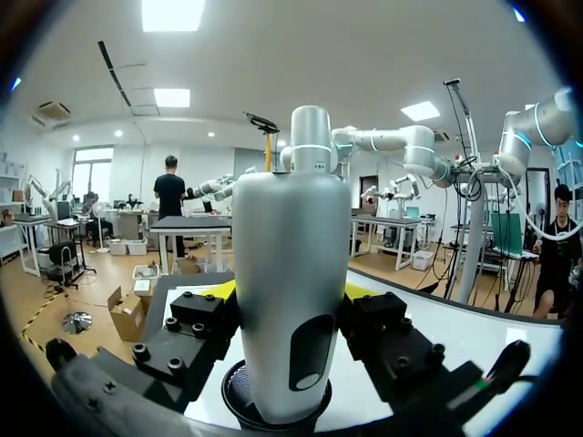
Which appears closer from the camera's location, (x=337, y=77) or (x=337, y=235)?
(x=337, y=235)

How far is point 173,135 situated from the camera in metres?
3.634

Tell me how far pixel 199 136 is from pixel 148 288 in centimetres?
381.4

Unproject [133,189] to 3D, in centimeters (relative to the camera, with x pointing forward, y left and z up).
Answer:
(374.3, 408.9, 59.3)

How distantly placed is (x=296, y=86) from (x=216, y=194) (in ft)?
6.377

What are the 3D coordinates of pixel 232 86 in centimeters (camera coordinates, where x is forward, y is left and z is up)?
(226.0, 84.2, 183.6)

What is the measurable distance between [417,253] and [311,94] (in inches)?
121.93

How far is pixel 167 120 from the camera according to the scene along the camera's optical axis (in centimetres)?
281.9

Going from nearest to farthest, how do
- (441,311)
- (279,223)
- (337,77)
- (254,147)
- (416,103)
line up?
(279,223)
(441,311)
(337,77)
(416,103)
(254,147)

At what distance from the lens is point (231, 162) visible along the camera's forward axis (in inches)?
196.19

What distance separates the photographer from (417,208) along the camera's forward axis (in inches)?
147.01

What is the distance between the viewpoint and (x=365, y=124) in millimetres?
3464

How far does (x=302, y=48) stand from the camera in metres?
1.517

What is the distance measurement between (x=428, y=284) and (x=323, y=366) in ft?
8.982

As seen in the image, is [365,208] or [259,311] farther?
[365,208]

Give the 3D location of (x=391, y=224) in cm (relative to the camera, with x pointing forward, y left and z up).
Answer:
(269.1, -155.1, -18.2)

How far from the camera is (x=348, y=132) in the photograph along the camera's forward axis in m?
0.803

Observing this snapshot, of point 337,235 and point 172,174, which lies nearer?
point 337,235

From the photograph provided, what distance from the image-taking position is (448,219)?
3.842 meters

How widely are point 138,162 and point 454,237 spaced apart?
8503 mm

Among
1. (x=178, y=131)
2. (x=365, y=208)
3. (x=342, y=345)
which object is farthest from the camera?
(x=365, y=208)

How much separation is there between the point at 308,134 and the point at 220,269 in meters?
1.515

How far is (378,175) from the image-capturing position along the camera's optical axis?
585.0 cm
